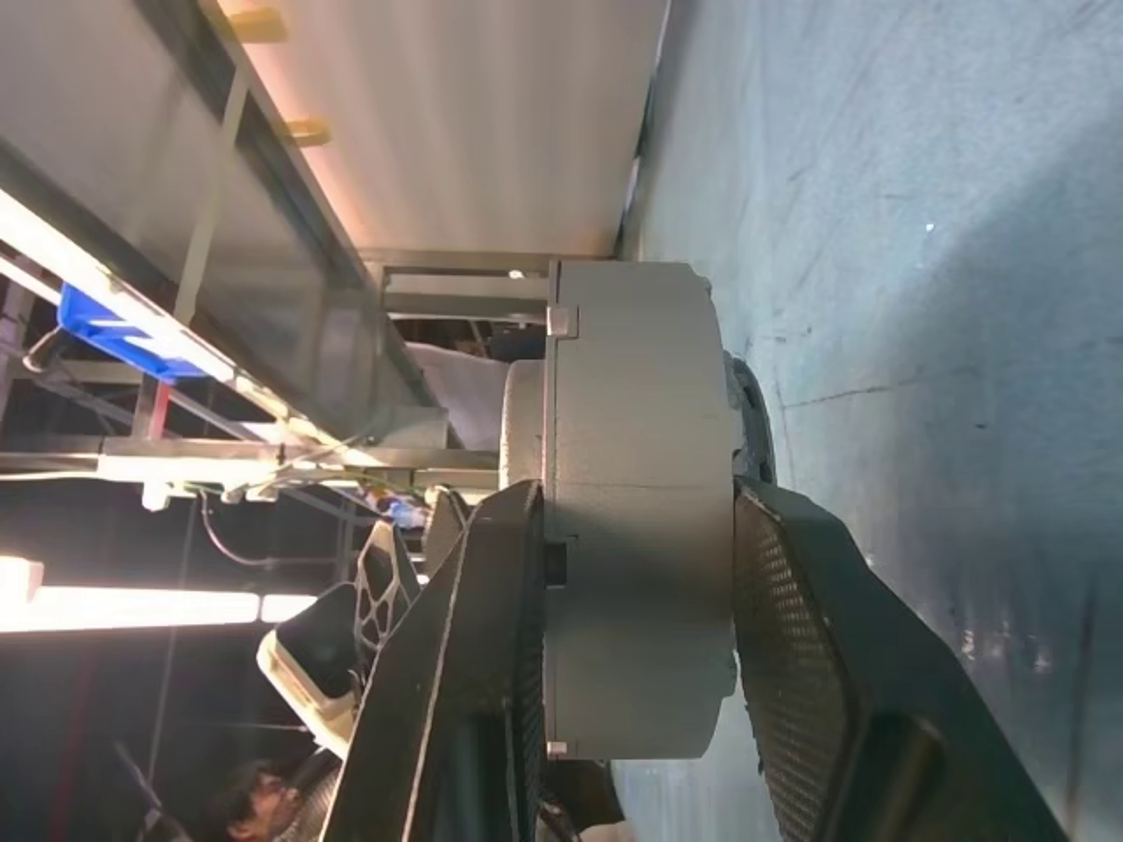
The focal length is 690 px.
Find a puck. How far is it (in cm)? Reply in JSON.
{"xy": [634, 386], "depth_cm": 9.6}
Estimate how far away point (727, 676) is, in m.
0.096
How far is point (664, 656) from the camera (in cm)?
9.4
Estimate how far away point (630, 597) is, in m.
0.091
